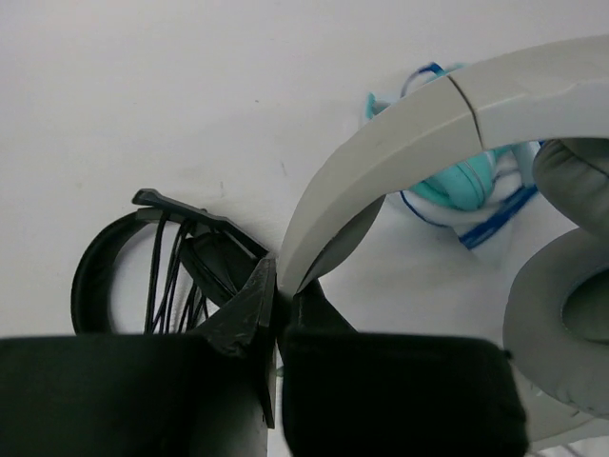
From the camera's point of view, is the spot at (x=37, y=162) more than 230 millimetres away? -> Yes
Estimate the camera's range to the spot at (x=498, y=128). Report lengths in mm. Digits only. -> 77
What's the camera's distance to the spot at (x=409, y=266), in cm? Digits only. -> 34.2
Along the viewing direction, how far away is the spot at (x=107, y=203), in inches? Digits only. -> 14.9
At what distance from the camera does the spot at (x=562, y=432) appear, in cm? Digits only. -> 16.0
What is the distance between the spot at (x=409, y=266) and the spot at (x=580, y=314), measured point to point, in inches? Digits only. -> 7.2
